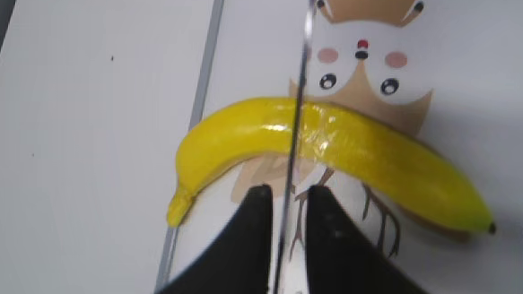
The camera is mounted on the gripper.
the board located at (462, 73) horizontal side vs hand	right
axial distance tip to the board	5.5 inches
